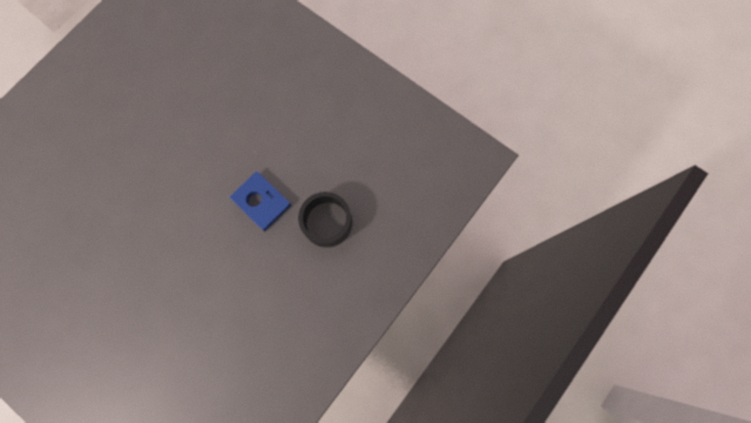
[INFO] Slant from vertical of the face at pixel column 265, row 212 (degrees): 90
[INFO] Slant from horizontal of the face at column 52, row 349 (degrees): 0
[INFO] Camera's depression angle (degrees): 77
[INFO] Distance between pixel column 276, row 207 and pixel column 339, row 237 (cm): 14
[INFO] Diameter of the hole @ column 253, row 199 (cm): 3
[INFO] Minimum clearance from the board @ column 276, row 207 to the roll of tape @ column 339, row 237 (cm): 3
